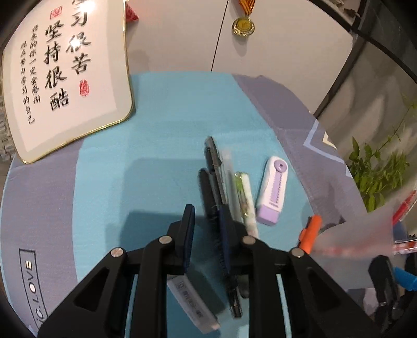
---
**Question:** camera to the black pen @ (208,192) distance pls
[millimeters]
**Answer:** 138mm.

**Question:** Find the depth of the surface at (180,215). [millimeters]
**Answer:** 129mm.

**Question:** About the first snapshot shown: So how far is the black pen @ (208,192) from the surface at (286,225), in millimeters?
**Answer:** 86mm.

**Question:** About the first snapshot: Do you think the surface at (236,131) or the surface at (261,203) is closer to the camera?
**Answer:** The surface at (261,203).

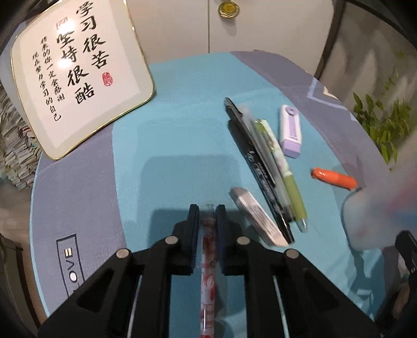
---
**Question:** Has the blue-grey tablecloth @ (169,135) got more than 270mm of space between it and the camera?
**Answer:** Nope.

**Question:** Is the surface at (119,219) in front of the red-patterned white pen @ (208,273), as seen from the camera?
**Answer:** Nope.

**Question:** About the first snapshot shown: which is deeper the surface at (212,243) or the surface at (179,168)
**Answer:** The surface at (179,168).

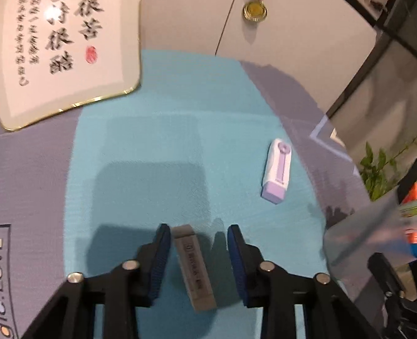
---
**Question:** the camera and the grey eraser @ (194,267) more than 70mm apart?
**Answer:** Yep.

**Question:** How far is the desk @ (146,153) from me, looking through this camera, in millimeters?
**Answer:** 164mm.

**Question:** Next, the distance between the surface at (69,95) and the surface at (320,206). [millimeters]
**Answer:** 311mm.

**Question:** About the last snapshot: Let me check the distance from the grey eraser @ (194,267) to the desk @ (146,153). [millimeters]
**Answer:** 106mm.

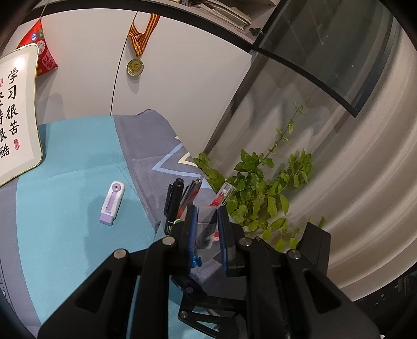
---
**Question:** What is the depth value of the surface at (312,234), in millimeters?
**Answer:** 103mm.

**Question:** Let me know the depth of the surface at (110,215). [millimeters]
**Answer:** 195mm.

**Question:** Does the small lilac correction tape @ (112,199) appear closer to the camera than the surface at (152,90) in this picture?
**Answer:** Yep.

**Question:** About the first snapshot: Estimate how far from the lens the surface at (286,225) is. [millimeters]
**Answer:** 140mm.

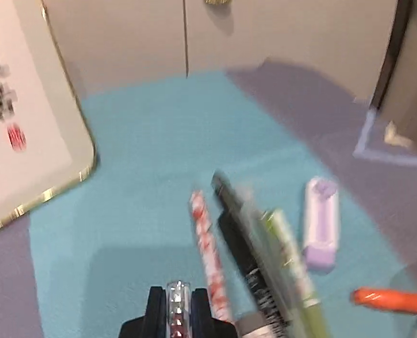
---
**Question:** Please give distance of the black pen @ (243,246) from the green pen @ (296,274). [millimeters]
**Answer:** 38mm.

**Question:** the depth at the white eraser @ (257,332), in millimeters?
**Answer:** 138mm.

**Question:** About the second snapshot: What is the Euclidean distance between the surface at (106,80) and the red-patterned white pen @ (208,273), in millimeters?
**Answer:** 237mm.

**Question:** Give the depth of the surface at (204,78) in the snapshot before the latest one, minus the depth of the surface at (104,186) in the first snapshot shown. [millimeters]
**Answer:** 448mm.

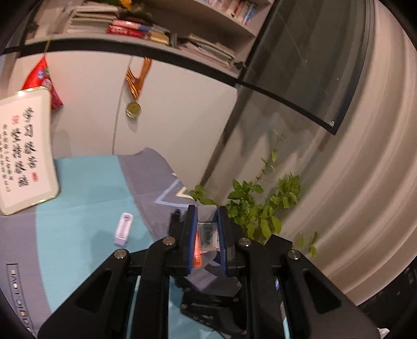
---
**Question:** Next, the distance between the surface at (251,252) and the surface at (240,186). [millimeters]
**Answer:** 482mm.

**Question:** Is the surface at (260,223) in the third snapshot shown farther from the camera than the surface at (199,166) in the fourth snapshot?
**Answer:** Nope.

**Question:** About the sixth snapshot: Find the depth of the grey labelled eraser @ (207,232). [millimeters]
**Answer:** 122mm.

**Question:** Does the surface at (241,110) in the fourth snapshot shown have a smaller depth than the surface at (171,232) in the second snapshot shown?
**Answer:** Nope.

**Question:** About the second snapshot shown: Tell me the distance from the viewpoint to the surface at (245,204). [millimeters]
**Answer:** 121mm.

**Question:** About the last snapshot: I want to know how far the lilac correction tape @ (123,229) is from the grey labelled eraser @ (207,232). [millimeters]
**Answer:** 220mm.

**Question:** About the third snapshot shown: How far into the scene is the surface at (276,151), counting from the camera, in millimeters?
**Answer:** 192mm.

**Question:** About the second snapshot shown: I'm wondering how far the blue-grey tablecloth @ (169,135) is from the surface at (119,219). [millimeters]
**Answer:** 102mm.

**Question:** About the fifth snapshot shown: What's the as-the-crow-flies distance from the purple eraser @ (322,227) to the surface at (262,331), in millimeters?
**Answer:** 84mm.

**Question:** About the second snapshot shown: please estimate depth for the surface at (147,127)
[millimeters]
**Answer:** 175mm.

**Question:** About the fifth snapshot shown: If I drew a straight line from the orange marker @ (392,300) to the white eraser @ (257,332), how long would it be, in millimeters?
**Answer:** 96mm.

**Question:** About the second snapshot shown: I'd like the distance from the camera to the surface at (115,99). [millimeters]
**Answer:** 169mm.

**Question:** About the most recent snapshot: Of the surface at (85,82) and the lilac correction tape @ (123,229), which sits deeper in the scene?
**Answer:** The surface at (85,82).

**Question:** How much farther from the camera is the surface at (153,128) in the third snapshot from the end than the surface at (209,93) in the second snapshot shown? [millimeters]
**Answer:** 195mm.

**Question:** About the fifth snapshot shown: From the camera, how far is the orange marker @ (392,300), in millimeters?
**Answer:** 151mm.

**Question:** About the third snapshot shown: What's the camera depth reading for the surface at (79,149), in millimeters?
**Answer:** 147mm.

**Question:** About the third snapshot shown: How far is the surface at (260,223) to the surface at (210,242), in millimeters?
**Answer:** 49mm.

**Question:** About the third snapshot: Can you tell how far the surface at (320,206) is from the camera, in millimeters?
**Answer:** 187mm.

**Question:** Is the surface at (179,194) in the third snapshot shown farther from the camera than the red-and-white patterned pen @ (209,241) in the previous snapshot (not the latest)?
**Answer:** Nope.

